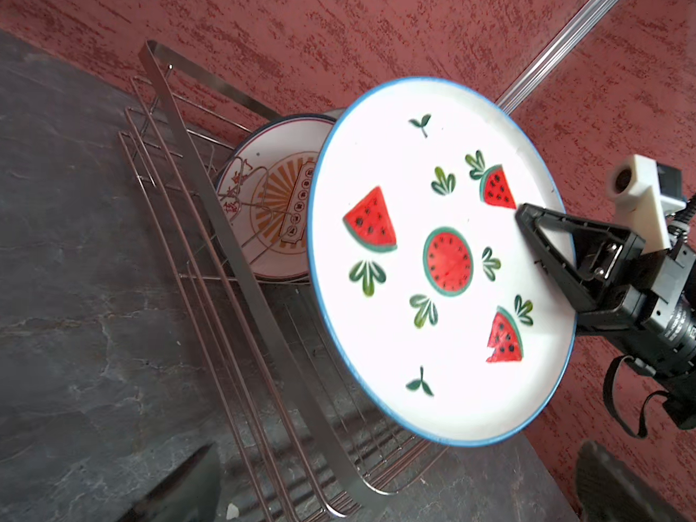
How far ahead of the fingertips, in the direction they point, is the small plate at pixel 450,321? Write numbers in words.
one hundred sixteen millimetres
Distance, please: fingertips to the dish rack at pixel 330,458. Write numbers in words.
one hundred one millimetres
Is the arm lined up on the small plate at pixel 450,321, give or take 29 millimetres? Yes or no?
no
